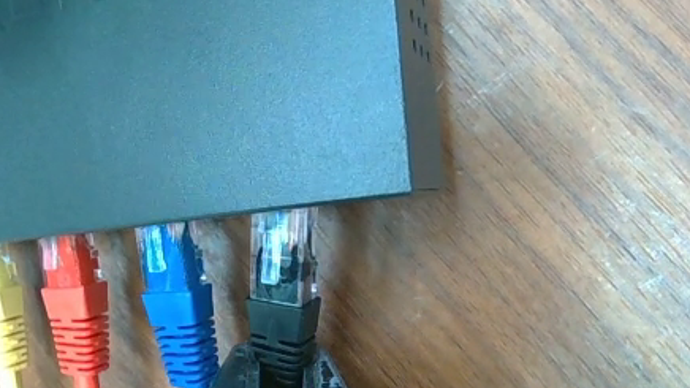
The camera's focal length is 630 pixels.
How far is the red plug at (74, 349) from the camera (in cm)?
14.5
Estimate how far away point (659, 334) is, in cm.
12.7
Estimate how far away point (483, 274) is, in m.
0.14
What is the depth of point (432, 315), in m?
0.14
